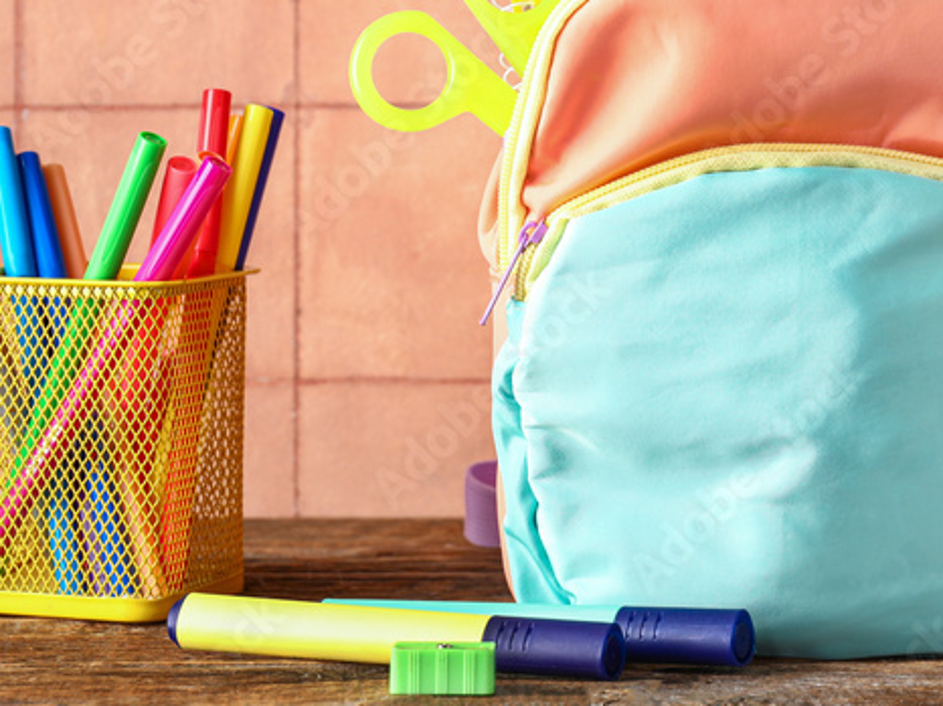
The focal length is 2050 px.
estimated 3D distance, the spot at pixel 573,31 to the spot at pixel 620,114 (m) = 0.029
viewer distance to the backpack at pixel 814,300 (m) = 0.587
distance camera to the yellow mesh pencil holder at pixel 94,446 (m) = 0.641
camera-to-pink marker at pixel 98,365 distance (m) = 0.639
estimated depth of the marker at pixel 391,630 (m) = 0.580
